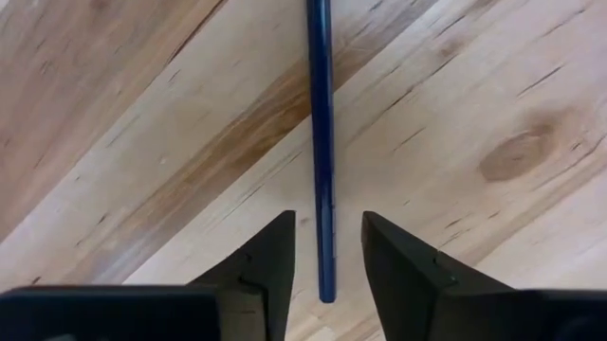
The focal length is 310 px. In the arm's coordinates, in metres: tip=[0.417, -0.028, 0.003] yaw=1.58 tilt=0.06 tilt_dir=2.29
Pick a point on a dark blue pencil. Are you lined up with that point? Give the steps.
Dark blue pencil: pixel (322, 142)
Going straight down, the gripper lands at: (330, 215)
Offset right in the image ≈ -0.004 m
Offset up in the image ≈ 0.029 m
Image right, in the arm's axes = (cos(yaw), sin(yaw)) = (cos(1.58), sin(1.58)) = (-0.009, 1.000)
Image up, in the arm's axes = (-sin(yaw), cos(yaw)) = (-1.000, -0.009)
Move = offset right · image right + offset up · image up = -0.004 · (-0.009, 1.000) + 0.029 · (-1.000, -0.009) = (-0.029, -0.004) m
New position = tip + move = (0.417, -0.028) + (-0.029, -0.004) = (0.388, -0.032) m
Distance to move = √((-0.029)² + (-0.004)²) = 0.029 m
Lined up (within 0.02 m)? 0.029 ≥ 0.02, so no
